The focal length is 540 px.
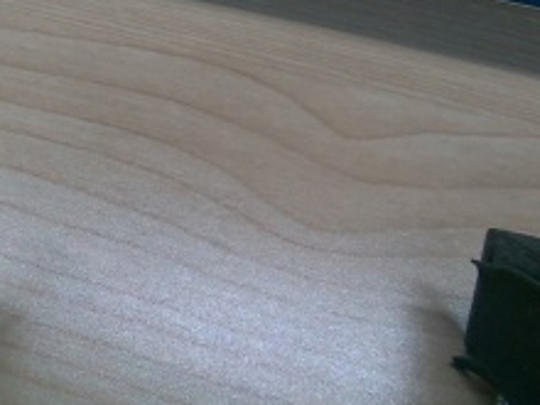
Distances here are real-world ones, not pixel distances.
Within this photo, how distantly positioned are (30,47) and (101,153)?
37 millimetres

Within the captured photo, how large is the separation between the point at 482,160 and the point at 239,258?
5.8 centimetres

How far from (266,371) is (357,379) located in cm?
1.6

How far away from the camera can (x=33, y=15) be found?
128mm

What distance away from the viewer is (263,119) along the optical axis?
122 mm

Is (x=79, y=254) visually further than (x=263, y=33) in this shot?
No

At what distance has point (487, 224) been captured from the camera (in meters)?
0.117

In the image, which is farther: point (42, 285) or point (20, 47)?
point (20, 47)

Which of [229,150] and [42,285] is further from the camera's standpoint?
[229,150]

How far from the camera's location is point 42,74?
0.120 metres

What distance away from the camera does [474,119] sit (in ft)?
0.426

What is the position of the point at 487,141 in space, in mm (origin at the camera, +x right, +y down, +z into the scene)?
(47, -13, 127)

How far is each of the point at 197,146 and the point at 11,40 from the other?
0.056 m

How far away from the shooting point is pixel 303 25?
0.453ft

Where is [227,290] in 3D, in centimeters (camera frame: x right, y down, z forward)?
(-0.8, 1.7, 10.1)

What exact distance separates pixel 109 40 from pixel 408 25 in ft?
0.245

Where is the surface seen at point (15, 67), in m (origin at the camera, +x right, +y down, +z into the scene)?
(-0.060, -0.032, 0.120)

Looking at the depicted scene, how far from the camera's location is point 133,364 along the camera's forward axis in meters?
0.092

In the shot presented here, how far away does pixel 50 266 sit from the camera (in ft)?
0.321

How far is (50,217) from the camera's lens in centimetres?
10.3
